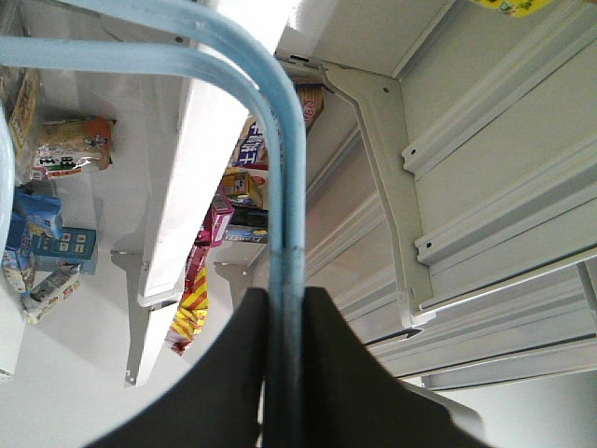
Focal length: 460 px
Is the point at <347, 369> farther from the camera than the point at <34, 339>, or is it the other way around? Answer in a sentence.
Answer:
Comparing the point at <34, 339> and the point at <347, 369>, the more distant object is the point at <34, 339>.
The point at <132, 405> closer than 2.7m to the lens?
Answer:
Yep
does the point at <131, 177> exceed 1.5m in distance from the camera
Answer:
Nope
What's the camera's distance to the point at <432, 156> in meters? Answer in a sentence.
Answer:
The distance between the lens and the point at <432, 156> is 0.560m.
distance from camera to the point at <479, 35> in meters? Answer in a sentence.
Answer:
The image puts the point at <479, 35> at a depth of 0.508m.
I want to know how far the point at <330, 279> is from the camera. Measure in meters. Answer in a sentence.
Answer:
Along the camera's viewing axis, the point at <330, 279> is 0.824m out.
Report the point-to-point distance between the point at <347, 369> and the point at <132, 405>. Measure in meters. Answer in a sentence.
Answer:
Between the point at <347, 369> and the point at <132, 405>, the distance is 1.420m.
